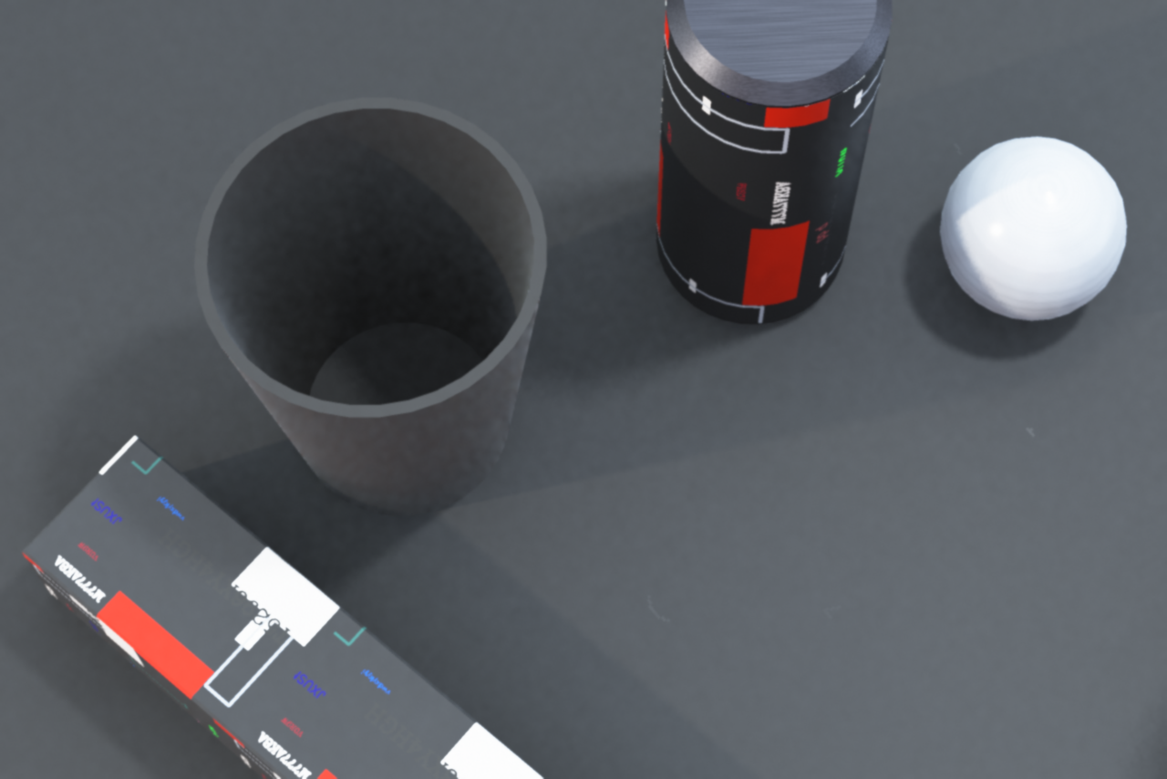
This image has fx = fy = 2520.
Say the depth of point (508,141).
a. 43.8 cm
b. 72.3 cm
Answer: b. 72.3 cm
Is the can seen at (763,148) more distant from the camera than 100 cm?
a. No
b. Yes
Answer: a. No
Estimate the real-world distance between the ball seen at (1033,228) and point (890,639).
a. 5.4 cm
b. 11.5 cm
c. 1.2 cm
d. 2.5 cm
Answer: b. 11.5 cm
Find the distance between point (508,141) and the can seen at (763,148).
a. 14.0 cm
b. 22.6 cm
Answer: a. 14.0 cm
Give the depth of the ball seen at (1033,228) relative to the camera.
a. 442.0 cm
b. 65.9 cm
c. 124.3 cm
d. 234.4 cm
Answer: b. 65.9 cm
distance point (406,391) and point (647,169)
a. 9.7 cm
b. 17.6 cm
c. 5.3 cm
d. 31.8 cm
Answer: a. 9.7 cm
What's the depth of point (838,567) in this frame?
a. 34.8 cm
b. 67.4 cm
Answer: b. 67.4 cm
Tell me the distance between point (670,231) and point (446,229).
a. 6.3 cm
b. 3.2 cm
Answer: a. 6.3 cm
